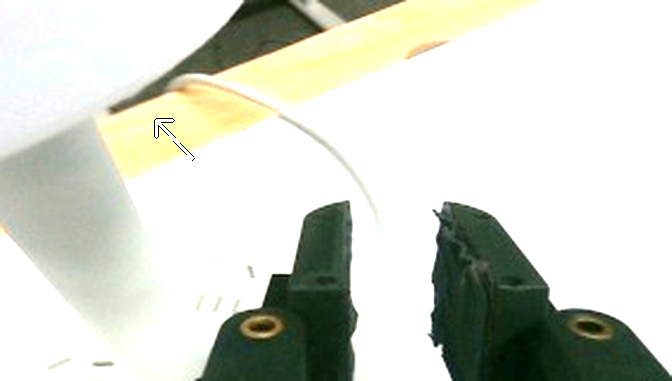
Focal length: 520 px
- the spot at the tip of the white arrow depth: 33.5 centimeters.
